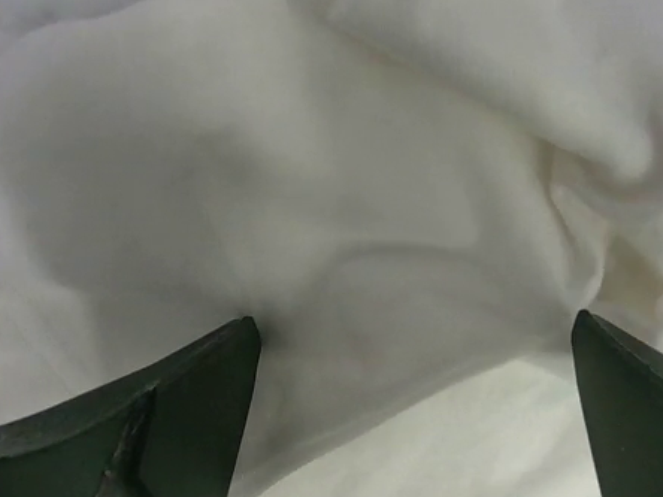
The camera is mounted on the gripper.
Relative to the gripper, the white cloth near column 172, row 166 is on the left.
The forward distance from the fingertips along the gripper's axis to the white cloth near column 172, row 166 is 0.8in.
